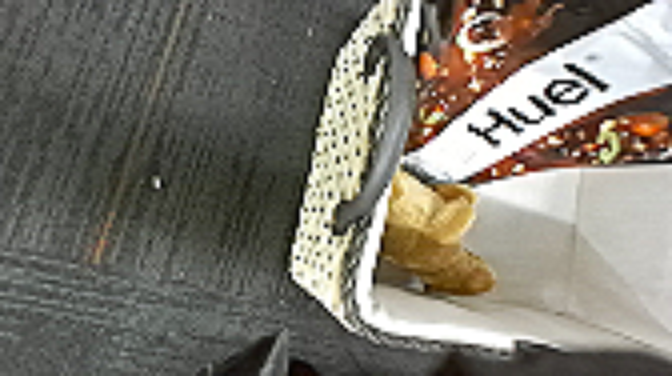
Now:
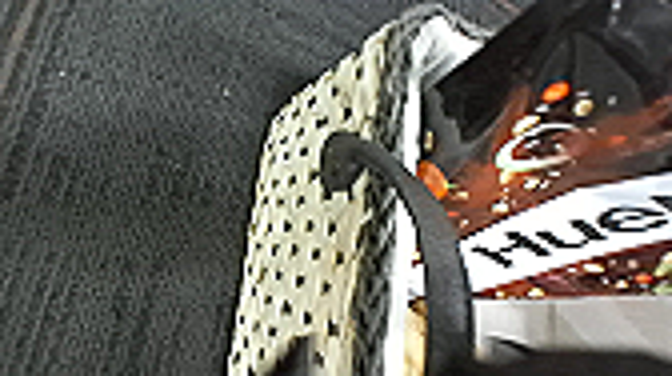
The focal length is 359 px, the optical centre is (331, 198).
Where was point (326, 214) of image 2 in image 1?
[363, 93]
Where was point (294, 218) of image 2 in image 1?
[345, 107]
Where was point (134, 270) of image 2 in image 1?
[245, 144]
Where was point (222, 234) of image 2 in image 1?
[300, 129]
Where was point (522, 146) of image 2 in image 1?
[472, 31]
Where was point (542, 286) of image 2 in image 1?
[523, 161]
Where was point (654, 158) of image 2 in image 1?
[551, 34]
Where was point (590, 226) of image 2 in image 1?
[542, 101]
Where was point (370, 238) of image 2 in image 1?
[380, 89]
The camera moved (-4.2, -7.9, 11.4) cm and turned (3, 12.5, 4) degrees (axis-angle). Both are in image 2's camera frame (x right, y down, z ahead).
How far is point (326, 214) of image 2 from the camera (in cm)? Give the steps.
Same point in image 1: (363, 93)
Lens distortion: small
With the camera's turn undone = (363, 93) rotated by (-3, -12.5, -4) degrees = (278, 113)
Disparity in y = 113 - 214 = -101 px
Pixels from centre = 113 - 198 = -85 px
Depth = (focal length * move down - pixels from centre * move ahead) / disparity = (359 * (-7.9) - (-85) * 11.4) / (-101) = (-2836.1 - (-969)) / (-101) = -1867.1 / (-101) = 18.5 cm
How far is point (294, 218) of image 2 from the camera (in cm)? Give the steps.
Same point in image 1: (345, 107)
Lens distortion: small
With the camera's turn undone = (345, 107) rotated by (-3, -12.5, -4) degrees = (260, 127)
Disparity in y = 127 - 218 = -91 px
Pixels from centre = 127 - 198 = -71 px
Depth = (focal length * move down - pixels from centre * move ahead) / disparity = (359 * (-7.9) - (-71) * 11.4) / (-91) = (-2836.1 - (-809.4)) / (-91) = -2026.7 / (-91) = 22.3 cm
